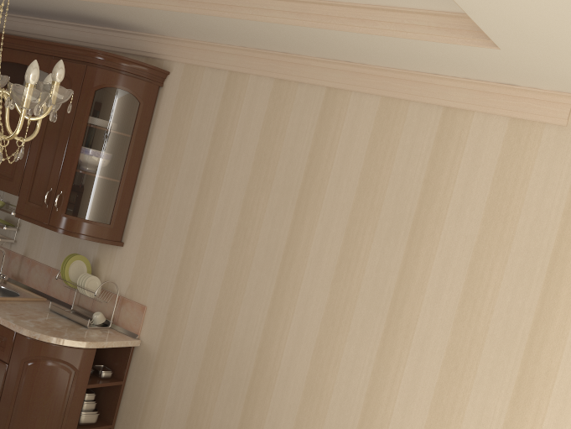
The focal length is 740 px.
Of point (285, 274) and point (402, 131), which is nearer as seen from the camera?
point (402, 131)

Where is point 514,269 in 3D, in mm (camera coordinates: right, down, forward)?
(949, 226, 3057)

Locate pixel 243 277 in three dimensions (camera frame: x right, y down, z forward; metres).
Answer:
(-0.21, 0.32, 3.79)

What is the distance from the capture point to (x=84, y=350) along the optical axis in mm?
3793

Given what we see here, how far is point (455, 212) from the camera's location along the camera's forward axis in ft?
10.6

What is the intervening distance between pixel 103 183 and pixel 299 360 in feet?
4.93

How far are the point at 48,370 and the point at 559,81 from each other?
2.74m

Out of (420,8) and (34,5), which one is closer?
(420,8)

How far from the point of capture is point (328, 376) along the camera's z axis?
3.46 meters

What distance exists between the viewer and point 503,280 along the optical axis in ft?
10.1

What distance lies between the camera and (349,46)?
321cm

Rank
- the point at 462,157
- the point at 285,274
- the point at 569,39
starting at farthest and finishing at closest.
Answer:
the point at 285,274, the point at 462,157, the point at 569,39

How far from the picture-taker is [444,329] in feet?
10.5

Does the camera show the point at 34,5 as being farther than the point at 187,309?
Yes

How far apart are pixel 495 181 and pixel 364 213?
0.63 m

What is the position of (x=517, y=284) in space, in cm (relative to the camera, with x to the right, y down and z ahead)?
(96, 29, 304)

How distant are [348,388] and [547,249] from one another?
1.09 metres

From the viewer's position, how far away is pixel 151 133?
425cm

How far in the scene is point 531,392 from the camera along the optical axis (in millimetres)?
2962

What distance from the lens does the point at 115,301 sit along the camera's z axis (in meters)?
4.24

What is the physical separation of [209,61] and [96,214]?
41.1 inches

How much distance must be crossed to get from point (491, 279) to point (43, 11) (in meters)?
3.08

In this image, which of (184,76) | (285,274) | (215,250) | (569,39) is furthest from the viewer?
(184,76)
